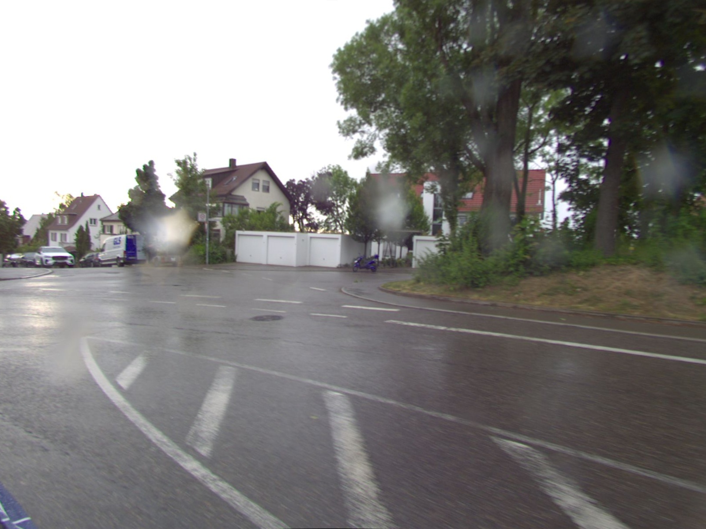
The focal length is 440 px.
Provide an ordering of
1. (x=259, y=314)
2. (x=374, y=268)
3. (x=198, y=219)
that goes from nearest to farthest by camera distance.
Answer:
(x=259, y=314) < (x=374, y=268) < (x=198, y=219)

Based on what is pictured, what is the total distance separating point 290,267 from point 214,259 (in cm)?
591

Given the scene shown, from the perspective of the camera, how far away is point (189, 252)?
34.1m

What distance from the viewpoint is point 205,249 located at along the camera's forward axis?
33.4 metres

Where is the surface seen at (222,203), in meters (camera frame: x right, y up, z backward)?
(-12.64, 5.77, -42.11)

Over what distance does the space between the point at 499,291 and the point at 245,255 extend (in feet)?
91.8

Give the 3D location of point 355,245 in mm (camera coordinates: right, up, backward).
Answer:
(184, 1541, -36816)

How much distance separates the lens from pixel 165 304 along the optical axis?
11924 millimetres

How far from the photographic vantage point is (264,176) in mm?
47099

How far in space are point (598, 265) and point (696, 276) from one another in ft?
7.39

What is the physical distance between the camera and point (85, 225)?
64.9m

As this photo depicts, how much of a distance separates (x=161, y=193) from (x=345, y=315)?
28397 mm

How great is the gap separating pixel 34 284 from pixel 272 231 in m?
24.2

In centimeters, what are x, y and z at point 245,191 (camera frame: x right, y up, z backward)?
(-1117, 738, -4522)

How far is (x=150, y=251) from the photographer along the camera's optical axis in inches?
1328

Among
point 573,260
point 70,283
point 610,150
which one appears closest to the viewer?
point 573,260

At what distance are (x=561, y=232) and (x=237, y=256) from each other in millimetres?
28804

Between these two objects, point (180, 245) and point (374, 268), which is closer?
point (374, 268)

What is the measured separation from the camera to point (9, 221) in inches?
1668

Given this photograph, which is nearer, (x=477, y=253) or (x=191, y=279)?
(x=477, y=253)

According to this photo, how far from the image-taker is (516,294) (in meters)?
10.9

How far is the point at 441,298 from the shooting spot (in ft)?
38.9

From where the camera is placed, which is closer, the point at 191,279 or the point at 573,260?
the point at 573,260
